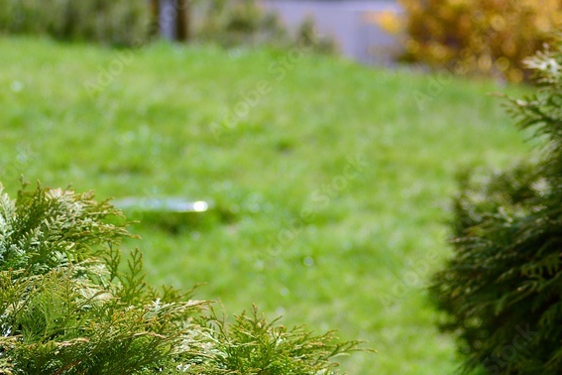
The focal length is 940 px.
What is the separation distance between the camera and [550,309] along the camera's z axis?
3542 mm

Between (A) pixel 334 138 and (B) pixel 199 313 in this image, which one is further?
(A) pixel 334 138

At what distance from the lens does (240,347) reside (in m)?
2.51

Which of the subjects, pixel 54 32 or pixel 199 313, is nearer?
pixel 199 313

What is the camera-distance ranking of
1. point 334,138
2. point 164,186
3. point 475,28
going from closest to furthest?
1. point 164,186
2. point 334,138
3. point 475,28

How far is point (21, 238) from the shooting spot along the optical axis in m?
2.58

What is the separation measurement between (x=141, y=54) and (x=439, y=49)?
205 inches

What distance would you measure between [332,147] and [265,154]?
0.73m

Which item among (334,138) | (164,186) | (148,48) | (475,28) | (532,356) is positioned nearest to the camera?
(532,356)

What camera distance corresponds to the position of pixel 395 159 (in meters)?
8.96

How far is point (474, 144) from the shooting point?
31.4 ft

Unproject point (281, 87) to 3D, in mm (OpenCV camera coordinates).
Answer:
(6, -1108, 10599)

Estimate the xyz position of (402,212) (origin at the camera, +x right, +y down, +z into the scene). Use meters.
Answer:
(1.01, 0.21, 7.96)

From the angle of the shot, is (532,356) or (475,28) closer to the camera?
(532,356)

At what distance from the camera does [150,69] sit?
1046cm

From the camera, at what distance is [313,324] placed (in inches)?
239

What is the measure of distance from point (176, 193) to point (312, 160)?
161cm

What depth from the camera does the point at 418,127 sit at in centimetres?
989

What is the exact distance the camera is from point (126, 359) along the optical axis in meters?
2.14

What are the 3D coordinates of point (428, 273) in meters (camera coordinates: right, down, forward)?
(1.05, 0.62, 6.83)

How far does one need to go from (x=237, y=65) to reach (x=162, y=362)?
903 centimetres

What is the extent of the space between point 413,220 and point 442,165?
1.26 meters

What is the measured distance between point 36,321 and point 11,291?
93mm
